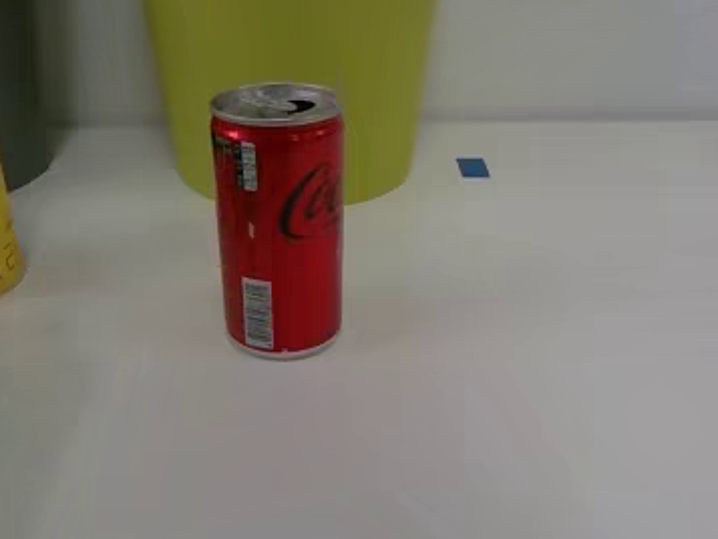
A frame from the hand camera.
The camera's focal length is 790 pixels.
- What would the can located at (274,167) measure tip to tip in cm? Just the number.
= 11.2
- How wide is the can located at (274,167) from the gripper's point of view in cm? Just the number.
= 4.9
